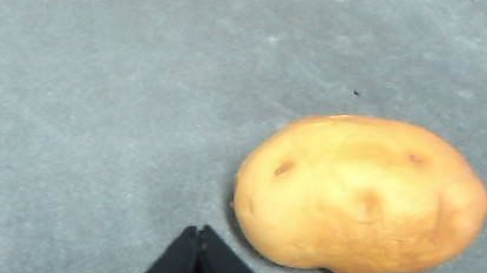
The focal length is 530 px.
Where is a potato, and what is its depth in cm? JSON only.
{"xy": [359, 195], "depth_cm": 18.9}
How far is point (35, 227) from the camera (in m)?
0.233
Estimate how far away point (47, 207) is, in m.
0.240
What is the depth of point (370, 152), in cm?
19.7
